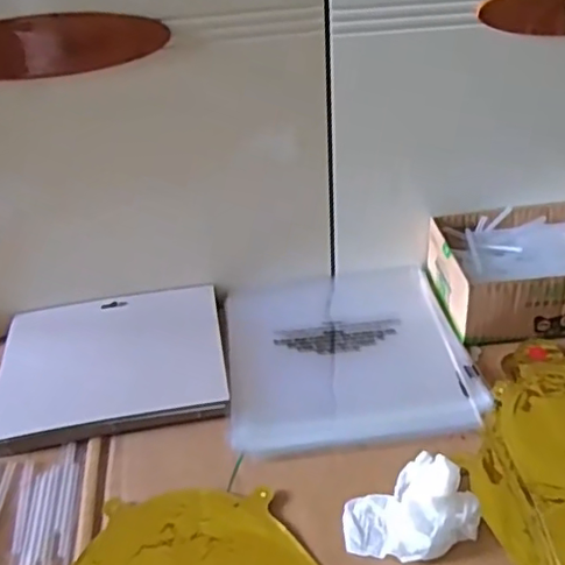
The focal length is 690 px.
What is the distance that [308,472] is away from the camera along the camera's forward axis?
1.794 ft

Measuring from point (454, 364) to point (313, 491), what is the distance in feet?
0.585

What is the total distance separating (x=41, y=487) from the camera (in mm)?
553

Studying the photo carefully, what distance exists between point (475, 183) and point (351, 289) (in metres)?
0.173

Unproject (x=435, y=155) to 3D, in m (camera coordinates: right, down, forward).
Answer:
(0.160, -0.133, 0.712)

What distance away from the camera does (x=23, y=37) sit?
53.0 cm

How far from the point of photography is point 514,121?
690 millimetres

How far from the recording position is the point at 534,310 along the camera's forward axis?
62.5cm

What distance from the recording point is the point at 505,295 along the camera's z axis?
61.4cm

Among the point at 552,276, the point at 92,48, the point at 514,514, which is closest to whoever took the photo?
the point at 514,514

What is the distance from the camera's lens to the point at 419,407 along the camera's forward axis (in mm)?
588

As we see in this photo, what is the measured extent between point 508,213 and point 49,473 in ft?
1.591

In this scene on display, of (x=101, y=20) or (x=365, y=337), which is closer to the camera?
(x=101, y=20)

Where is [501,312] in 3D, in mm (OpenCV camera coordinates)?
(199, 27, 622)

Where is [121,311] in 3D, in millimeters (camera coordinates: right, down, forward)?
(-158, 28, 697)

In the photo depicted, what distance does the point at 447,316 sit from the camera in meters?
0.671

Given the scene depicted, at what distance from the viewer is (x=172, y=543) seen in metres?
0.502

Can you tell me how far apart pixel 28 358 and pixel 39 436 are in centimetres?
9.6

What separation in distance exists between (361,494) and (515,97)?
16.40 inches

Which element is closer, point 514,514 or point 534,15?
point 514,514

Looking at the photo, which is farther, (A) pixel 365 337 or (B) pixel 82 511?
(A) pixel 365 337

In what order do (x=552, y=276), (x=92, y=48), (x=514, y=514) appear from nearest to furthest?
1. (x=514, y=514)
2. (x=92, y=48)
3. (x=552, y=276)

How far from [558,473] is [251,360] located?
0.272 meters
